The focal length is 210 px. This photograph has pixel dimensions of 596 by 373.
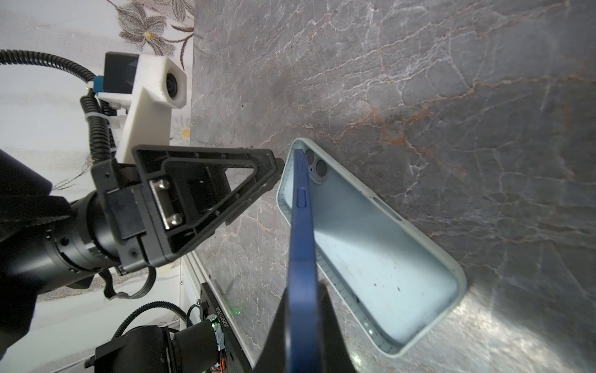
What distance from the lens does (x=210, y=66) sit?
380 millimetres

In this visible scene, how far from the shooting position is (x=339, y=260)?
158 mm

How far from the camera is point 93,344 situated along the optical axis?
509 mm

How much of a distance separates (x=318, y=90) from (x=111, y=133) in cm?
16.4

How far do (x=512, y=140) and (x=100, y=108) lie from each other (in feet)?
0.854

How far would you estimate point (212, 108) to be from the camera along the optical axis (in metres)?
0.378

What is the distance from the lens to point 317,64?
181mm

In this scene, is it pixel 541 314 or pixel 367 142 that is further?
pixel 367 142

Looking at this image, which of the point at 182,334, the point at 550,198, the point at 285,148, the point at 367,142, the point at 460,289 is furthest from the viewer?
the point at 182,334

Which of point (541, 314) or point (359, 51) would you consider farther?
point (359, 51)

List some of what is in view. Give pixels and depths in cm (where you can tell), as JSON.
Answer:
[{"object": "pale blue-green phone case", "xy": [371, 246], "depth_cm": 14.0}, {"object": "blue-edged phone", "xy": [301, 226]}]

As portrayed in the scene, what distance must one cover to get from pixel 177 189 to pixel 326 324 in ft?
0.379

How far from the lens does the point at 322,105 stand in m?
0.177

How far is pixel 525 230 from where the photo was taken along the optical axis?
3.57 inches

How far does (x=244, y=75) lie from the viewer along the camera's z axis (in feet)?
0.927

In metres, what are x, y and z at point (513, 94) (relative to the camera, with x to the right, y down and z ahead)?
(0.091, -0.035, 0.092)

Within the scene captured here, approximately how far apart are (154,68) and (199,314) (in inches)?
17.69

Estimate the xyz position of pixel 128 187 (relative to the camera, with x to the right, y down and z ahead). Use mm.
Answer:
(-104, 5, 124)
